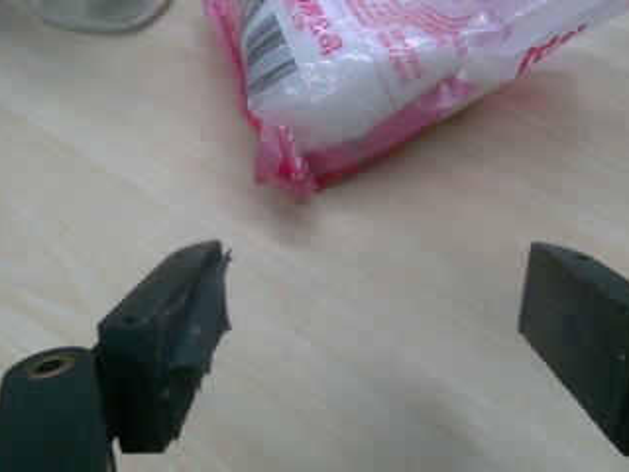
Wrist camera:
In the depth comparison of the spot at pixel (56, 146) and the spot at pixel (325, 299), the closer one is the spot at pixel (325, 299).
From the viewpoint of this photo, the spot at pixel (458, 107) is 0.153 m away.
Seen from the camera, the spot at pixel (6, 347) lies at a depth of 0.147 m.
